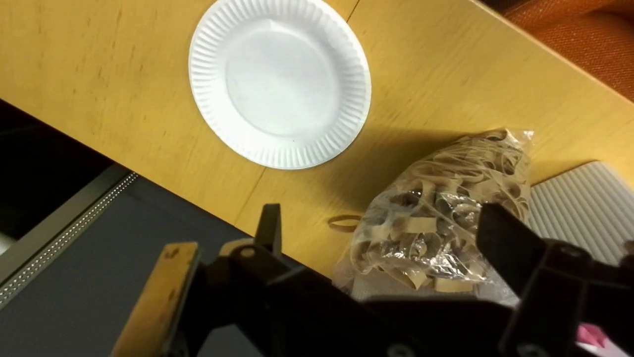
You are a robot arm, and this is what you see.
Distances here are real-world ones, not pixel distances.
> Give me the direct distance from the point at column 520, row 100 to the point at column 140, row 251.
22.2 in
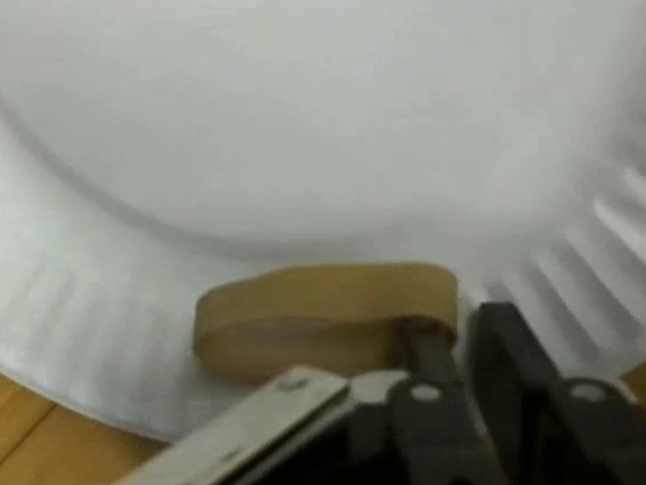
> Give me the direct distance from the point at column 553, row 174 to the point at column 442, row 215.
0.9 in
